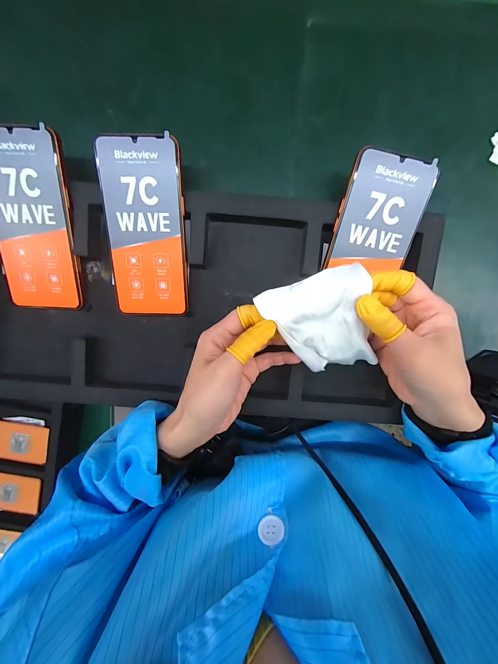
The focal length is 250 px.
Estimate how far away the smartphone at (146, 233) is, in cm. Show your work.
Edge pixels: (135, 135), (150, 314)
Actual size across the line of sight ≈ 17.6 cm
Size in the image = √((150 - 135)² + (314 - 135)²) = 180 px
Depth = focal length · actual size / size in the image = 250 · 17.6 / 180 = 24.4 cm
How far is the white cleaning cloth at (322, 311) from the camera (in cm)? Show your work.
Edge pixels: (260, 294), (370, 294)
Actual size across the line of sight ≈ 9.7 cm
Size in the image = 370 - 260 = 110 px
Depth = focal length · actual size / size in the image = 250 · 9.7 / 110 = 22.0 cm
